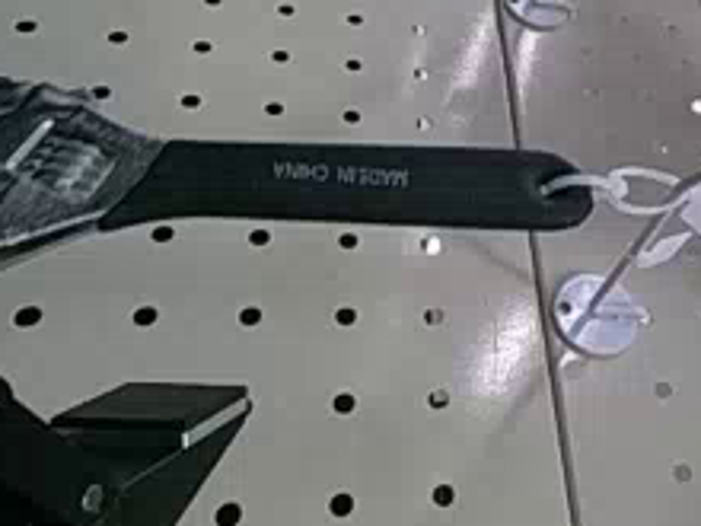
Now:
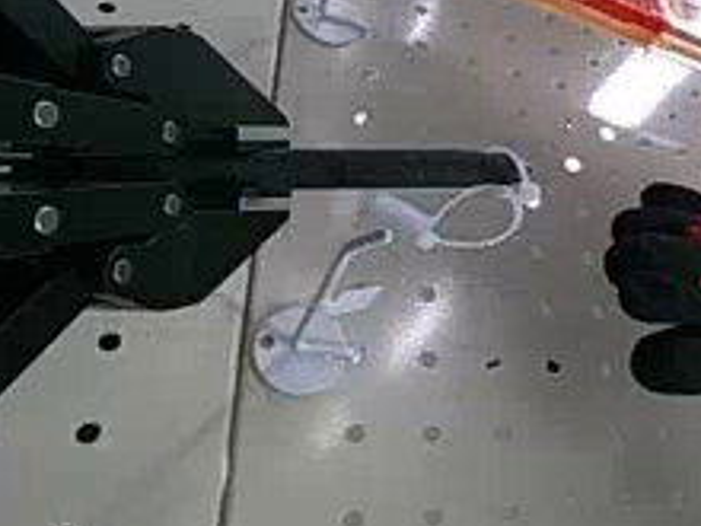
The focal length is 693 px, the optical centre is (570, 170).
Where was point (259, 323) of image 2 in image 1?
[554, 292]
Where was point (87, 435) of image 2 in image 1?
[438, 400]
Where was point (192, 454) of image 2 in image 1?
[528, 415]
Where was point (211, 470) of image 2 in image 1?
[547, 429]
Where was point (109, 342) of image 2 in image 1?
[433, 317]
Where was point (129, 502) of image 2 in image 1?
[487, 460]
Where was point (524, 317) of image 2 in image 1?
out of view
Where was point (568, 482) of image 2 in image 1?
out of view
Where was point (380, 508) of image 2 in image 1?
out of view
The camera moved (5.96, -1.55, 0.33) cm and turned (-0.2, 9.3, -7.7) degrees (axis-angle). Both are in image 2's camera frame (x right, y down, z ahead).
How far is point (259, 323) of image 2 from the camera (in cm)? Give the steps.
Same point in image 1: (554, 292)
Lens distortion: small
Corrected for the turn = (554, 292) rotated by (0.2, -9.3, 7.7) degrees = (424, 281)
Disparity in x = 424 - 259 = 165 px
Pixels from centre = 424 - 570 = -146 px
Depth = (focal length · move right - pixels from centre · move ahead) / disparity = (693 · 5.96 - (-146) · 0.33) / 165 = (4130.28 - (-48.18)) / 165 = 4178.46 / 165 = 25.3 cm
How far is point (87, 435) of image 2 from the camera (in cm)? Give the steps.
Same point in image 1: (438, 400)
Lens distortion: small
Corrected for the turn = (438, 400) rotated by (0.2, -9.3, 7.7) degrees = (286, 380)
Disparity in x = 286 - 87 = 199 px
Pixels from centre = 286 - 570 = -284 px
Depth = (focal length · move right - pixels from centre · move ahead) / disparity = (693 · 5.96 - (-284) · 0.33) / 199 = (4130.28 - (-93.72)) / 199 = 4224 / 199 = 21.2 cm
